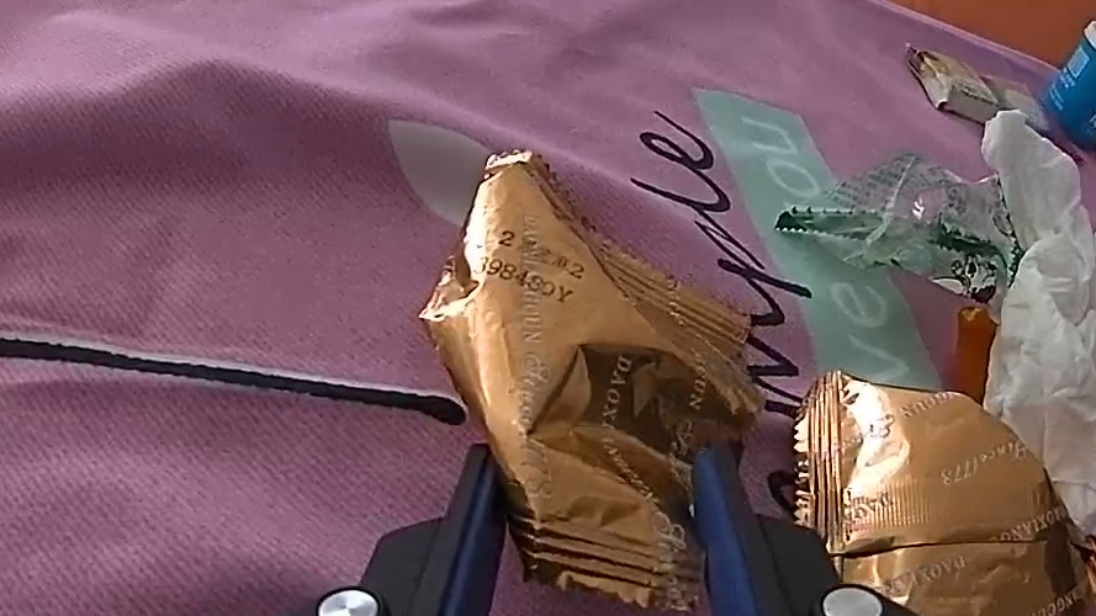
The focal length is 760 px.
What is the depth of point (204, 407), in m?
0.116
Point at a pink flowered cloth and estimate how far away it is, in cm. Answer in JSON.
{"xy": [192, 110], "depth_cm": 15.0}
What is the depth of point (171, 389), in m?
0.116
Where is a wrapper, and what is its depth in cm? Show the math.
Pixel: (597, 371)
Edge pixels: (430, 333), (744, 436)
Apparent span = sqrt((744 - 430)**2 + (436 - 333)**2) = 330 px
True span ~ 6.0 cm
Distance = focal length * true span / apparent span = 760 * 6.0 / 330 = 13.8 cm
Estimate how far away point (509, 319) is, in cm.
13.1
